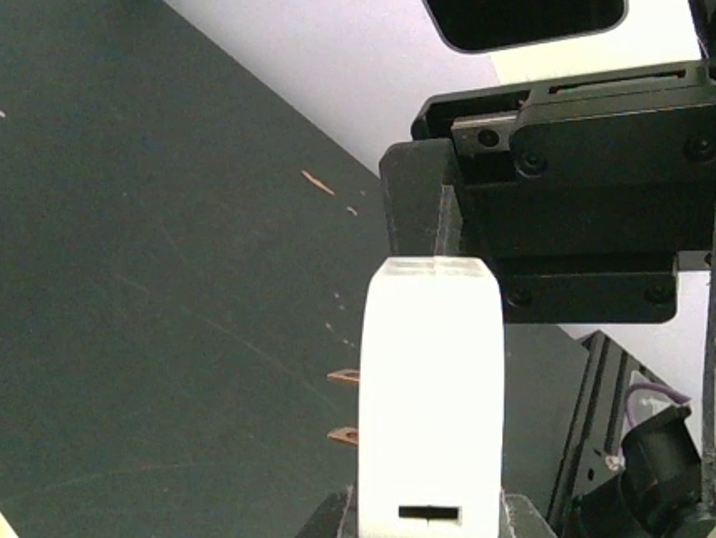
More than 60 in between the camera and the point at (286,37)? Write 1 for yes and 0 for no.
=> 0
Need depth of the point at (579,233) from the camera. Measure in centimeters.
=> 17.0 cm or so.
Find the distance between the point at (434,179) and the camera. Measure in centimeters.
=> I'd estimate 16.1 cm.
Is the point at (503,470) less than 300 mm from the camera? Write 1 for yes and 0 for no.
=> 0
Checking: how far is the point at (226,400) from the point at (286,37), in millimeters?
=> Straight line: 510 mm.
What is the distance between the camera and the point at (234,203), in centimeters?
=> Around 62.7 cm.
